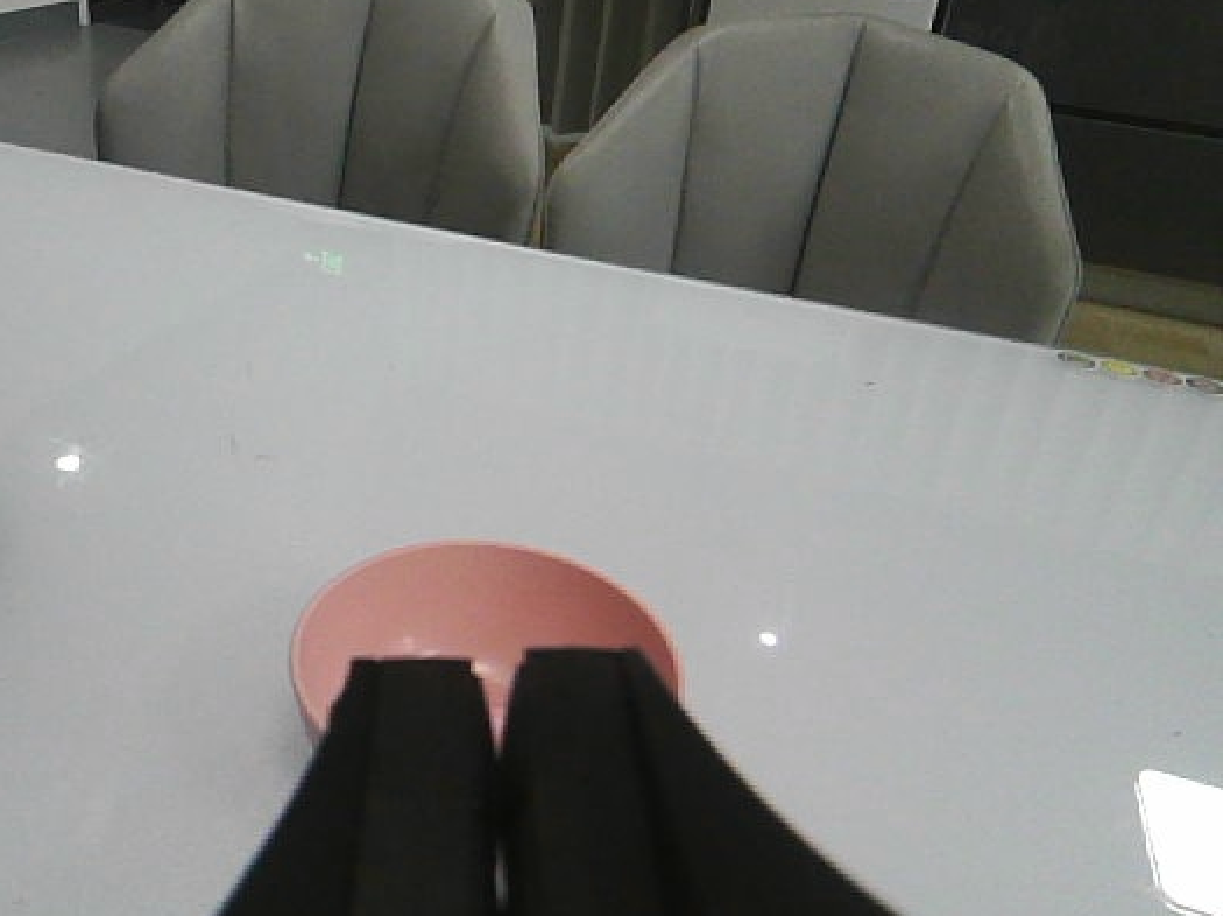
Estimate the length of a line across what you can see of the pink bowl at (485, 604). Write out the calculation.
Physical size ≈ 13.3 cm
Edge pixels: (294, 636), (667, 636)
Size in pixels = 667 - 294 = 373 px
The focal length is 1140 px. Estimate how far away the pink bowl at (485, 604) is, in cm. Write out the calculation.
Distance = focal length * physical size / size in pixels = 1140 * 13.3 / 373 = 40.6 cm
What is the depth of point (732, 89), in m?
1.123
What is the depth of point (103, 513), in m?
0.549
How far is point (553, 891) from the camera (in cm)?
8.1
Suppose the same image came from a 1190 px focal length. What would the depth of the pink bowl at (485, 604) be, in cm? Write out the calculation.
Distance = focal length * physical size / size in pixels = 1190 * 13.3 / 373 = 42.4 cm
